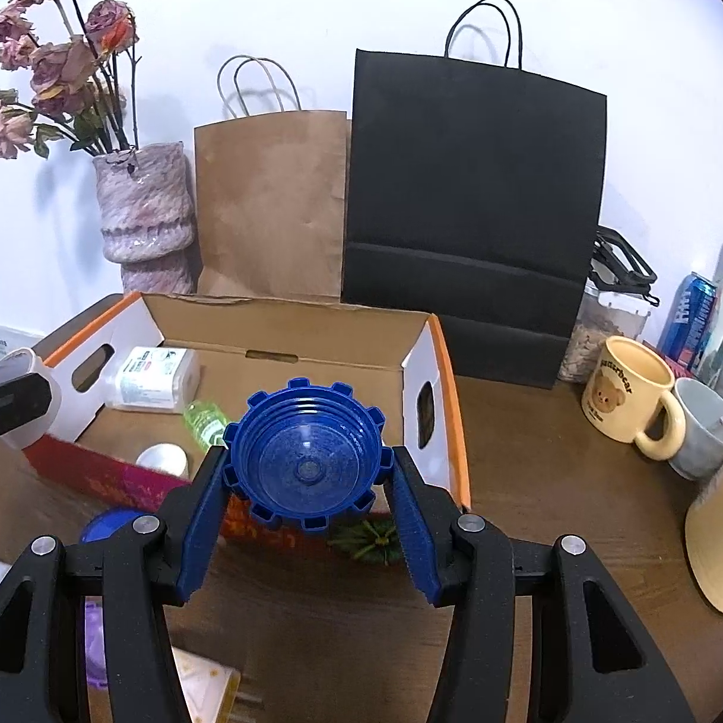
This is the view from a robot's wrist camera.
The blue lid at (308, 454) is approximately 5.1 centimetres in width.
